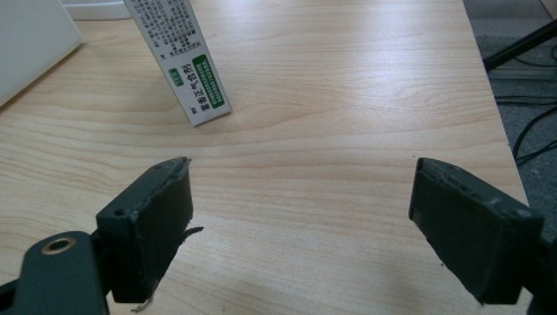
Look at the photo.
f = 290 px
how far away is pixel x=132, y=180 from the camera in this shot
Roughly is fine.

0.16 m.

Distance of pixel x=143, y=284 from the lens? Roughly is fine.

0.07 m.

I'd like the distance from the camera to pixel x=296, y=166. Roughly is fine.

0.15 m.

